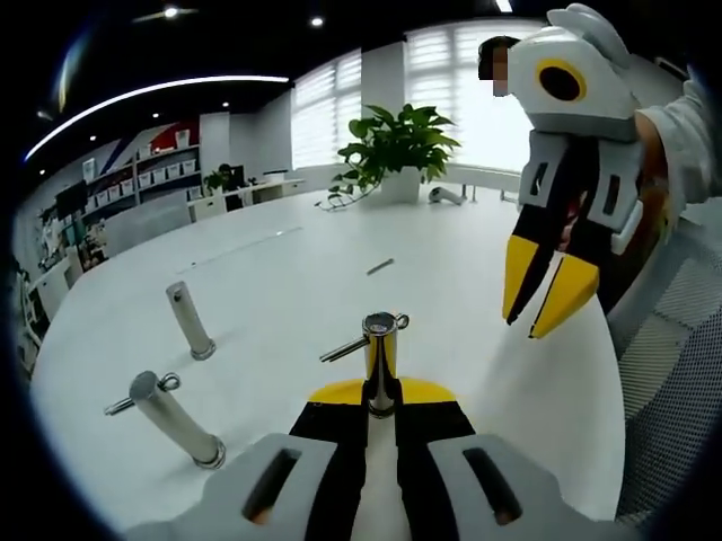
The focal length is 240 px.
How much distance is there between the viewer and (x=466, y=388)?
136mm

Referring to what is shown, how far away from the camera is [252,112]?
3960mm

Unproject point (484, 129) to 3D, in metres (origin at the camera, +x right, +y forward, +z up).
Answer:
(1.012, 1.789, 1.384)

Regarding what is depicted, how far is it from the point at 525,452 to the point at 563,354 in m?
0.10

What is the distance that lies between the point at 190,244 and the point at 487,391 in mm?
662

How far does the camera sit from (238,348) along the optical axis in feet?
0.55

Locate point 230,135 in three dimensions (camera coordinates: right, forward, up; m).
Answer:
(-3.233, 3.817, 3.045)

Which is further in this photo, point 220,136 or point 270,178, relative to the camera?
point 220,136

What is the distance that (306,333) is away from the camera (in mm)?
191

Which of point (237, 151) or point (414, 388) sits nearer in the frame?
point (414, 388)

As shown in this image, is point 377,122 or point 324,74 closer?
point 377,122

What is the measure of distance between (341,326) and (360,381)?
104mm

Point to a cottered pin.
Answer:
[170,411]

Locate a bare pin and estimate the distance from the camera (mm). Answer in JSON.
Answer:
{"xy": [188, 319], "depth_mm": 139}

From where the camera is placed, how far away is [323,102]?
2.89m

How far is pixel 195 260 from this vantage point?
354 mm

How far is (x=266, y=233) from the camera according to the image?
477mm

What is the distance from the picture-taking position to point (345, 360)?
164mm

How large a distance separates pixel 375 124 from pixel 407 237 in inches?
20.00
